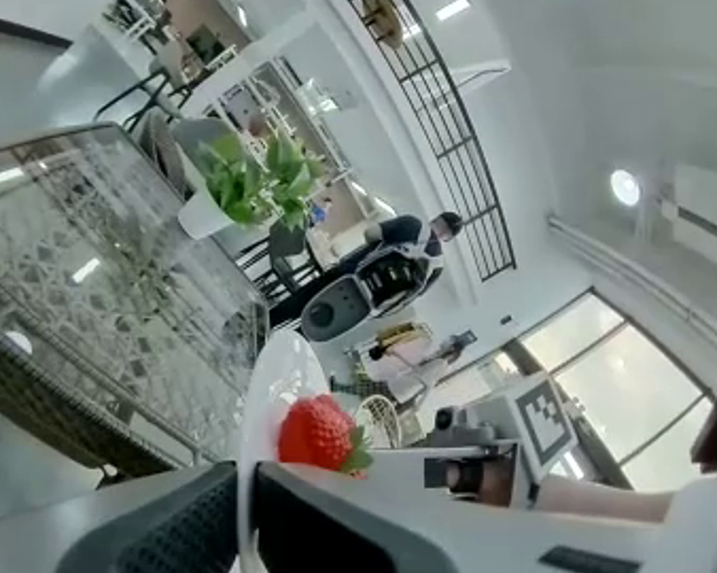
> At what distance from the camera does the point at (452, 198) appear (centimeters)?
About 538.0 centimeters from the camera.
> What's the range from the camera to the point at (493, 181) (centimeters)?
574.3 centimeters.
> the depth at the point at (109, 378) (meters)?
0.248 meters from the camera.
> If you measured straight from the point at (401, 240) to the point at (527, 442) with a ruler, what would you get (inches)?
It comes to 73.9 inches.
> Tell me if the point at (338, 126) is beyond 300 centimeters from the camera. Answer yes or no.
yes
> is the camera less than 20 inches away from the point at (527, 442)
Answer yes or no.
yes
